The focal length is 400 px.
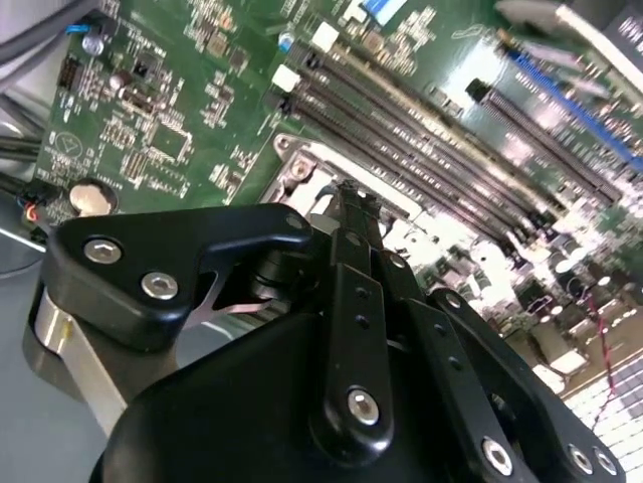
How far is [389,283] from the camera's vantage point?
111mm

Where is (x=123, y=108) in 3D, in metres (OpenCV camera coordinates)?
(-0.088, -0.059, 0.177)

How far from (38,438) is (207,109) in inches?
10.37

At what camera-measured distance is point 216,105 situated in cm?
17.6

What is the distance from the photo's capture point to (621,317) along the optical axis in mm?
221

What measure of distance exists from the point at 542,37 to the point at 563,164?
0.076 meters

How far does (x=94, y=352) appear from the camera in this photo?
0.067 metres

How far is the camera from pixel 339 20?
15.7 cm

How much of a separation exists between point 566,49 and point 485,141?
0.242 ft

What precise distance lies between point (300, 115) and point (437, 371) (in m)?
0.129

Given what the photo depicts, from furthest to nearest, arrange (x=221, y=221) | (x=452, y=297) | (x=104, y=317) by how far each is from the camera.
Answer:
(x=452, y=297)
(x=221, y=221)
(x=104, y=317)

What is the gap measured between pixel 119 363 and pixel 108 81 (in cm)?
14.9

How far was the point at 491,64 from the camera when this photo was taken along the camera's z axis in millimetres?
165

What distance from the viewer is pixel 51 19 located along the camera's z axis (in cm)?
13.2

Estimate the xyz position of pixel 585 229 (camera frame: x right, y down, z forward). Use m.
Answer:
(0.139, -0.005, 0.207)

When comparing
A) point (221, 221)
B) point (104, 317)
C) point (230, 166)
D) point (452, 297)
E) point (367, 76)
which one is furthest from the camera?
point (230, 166)

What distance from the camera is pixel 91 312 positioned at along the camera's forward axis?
69 millimetres

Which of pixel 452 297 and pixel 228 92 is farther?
pixel 228 92

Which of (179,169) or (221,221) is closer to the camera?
(221,221)

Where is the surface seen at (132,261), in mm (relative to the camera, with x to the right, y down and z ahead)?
(-35, 4, 75)

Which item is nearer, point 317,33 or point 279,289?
point 279,289

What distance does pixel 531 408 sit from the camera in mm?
87

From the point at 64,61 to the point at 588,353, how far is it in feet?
0.992
